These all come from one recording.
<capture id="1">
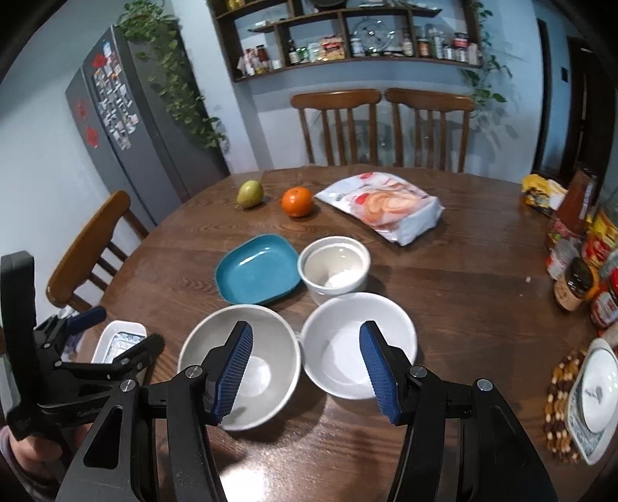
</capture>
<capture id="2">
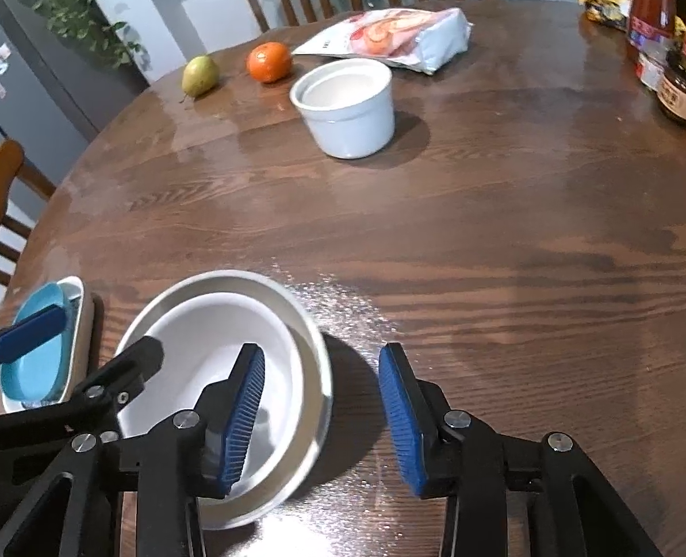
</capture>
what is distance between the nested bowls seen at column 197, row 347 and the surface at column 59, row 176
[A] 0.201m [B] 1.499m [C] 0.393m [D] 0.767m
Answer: B
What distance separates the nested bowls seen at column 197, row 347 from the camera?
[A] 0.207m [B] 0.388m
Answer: A
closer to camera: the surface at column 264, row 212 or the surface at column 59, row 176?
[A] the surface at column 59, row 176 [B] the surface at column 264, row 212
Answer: B
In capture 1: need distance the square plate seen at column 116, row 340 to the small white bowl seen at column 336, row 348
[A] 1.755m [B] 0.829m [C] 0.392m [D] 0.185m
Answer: C
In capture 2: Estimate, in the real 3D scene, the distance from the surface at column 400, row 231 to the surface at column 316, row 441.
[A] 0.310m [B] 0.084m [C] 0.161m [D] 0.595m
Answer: C
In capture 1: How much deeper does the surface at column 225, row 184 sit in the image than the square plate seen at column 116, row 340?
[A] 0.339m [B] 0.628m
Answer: A
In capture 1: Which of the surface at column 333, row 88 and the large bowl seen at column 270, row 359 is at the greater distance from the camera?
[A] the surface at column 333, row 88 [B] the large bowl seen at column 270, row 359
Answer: A
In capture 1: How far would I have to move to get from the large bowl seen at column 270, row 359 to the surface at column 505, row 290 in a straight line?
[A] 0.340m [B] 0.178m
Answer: A
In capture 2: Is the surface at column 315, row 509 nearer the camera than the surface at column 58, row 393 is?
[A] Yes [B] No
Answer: A
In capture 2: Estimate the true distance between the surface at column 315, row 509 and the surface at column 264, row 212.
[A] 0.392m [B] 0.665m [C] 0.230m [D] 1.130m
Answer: C
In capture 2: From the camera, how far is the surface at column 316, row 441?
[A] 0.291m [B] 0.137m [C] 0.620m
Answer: B
